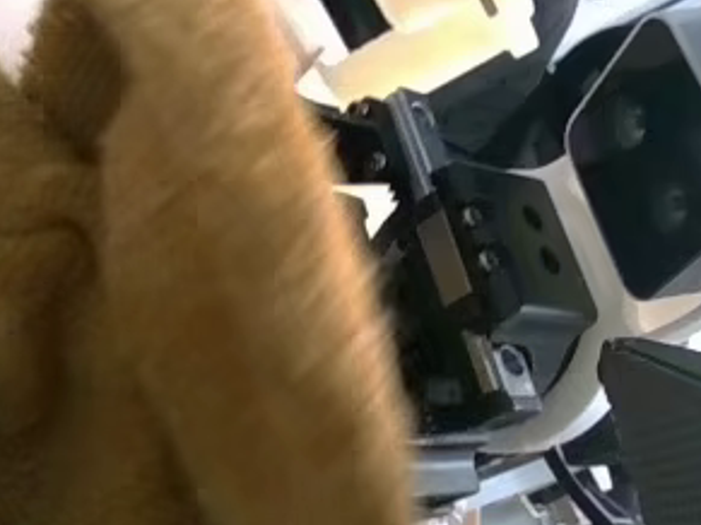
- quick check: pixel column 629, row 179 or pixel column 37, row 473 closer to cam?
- pixel column 37, row 473
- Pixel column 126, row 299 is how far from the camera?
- around 3.3 inches
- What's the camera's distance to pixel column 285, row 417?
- around 3.1 inches
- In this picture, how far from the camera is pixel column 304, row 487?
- around 3.1 inches
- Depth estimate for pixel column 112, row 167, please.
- around 3.2 inches
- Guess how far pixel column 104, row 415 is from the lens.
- around 3.7 inches
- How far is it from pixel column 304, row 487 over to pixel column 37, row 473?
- around 1.4 inches
